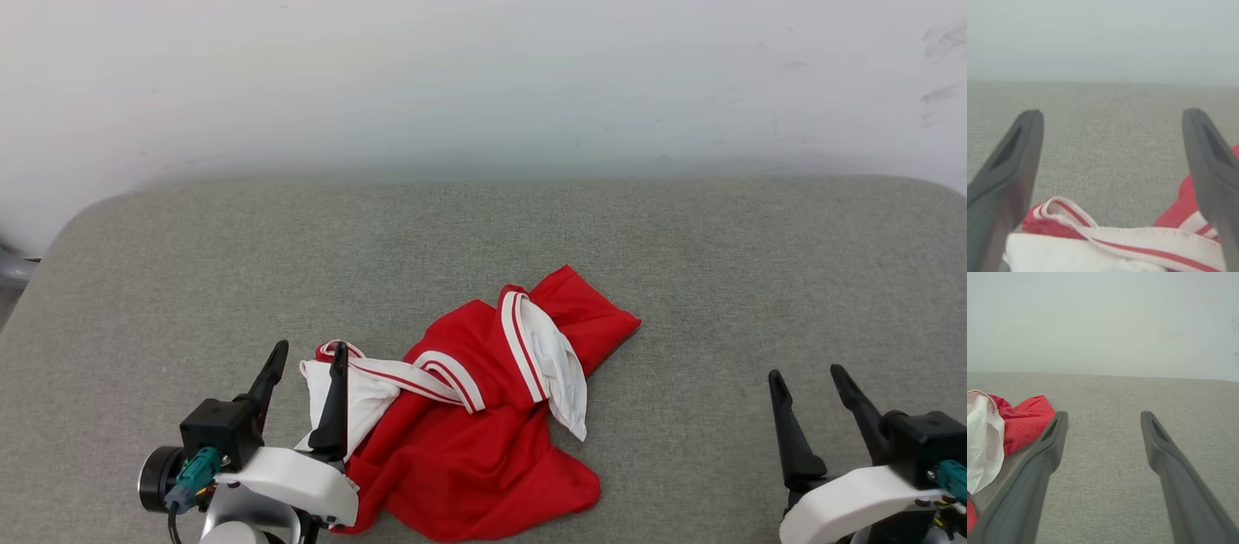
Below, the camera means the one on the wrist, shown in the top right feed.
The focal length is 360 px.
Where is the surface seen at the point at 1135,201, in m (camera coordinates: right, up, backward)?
(0.026, -0.053, -0.295)

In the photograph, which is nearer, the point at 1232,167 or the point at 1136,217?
the point at 1232,167

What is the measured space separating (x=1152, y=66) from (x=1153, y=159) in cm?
33.5

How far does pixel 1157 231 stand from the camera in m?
0.22

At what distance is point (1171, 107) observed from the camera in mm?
423

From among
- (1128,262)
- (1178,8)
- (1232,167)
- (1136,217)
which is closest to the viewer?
(1232,167)

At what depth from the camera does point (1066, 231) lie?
0.23m

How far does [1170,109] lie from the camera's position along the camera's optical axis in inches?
16.38

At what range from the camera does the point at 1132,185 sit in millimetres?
309

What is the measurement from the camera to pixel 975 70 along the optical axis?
2.032 ft

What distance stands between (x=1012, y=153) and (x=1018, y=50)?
0.55m

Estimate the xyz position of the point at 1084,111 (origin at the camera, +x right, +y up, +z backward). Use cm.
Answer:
(-2.2, 2.9, -40.7)

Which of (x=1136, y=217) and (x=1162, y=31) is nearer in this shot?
(x=1136, y=217)

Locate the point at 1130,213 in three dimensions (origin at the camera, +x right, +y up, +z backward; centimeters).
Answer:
(2.2, -6.0, -28.5)

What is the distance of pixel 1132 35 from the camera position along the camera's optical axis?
597 mm

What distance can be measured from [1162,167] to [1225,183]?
25.4 centimetres

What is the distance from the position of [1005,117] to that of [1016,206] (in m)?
0.32

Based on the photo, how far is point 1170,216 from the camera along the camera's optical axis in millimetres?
239

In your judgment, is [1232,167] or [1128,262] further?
[1128,262]

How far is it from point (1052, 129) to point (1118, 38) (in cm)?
28.9

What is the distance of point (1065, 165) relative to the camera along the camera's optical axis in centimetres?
32.7

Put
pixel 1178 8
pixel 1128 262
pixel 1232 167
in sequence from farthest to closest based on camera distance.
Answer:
pixel 1178 8
pixel 1128 262
pixel 1232 167

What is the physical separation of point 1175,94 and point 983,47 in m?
0.34
